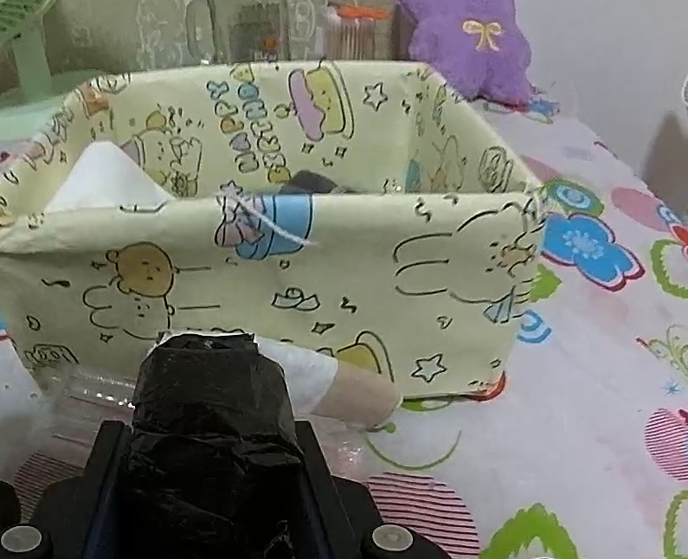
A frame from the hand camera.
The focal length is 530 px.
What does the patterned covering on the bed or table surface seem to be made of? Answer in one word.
Fabric
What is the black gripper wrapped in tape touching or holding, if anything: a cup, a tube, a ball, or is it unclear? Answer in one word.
Unclear
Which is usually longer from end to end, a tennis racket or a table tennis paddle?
A tennis racket is usually longer than a table tennis paddle.
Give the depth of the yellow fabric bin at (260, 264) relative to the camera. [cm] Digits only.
16
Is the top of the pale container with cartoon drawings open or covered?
The top of the container is open.
